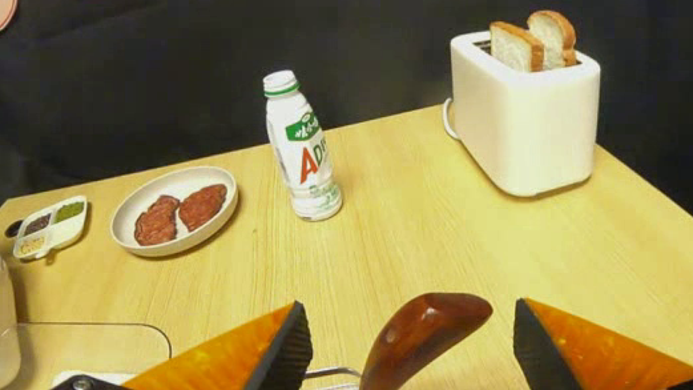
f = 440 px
**Question:** Checking: how far is the point at (184, 212) from my camera right now? (Unit: cm) Reply in plain English.
**Answer:** Roughly 56.1 centimeters from the viewpoint.

**Question:** Checking: how far is the point at (401, 155) from my camera right now? (Unit: cm) Reply in plain English.
**Answer:** Roughly 56.8 centimeters from the viewpoint.

**Question:** Checking: how far is the point at (496, 289) from my camera right now? (Unit: cm) Reply in plain English.
**Answer:** Roughly 34.0 centimeters from the viewpoint.

**Question:** Checking: how far is the point at (486, 345) from my camera right now? (Unit: cm) Reply in plain English.
**Answer:** Roughly 29.6 centimeters from the viewpoint.

**Question:** Checking: how far is the point at (107, 85) from my camera right now? (Unit: cm) Reply in plain English.
**Answer:** Roughly 69.3 centimeters from the viewpoint.

**Question:** Checking: how far is the point at (446, 145) from my camera right now? (Unit: cm) Reply in plain English.
**Answer:** Roughly 55.8 centimeters from the viewpoint.

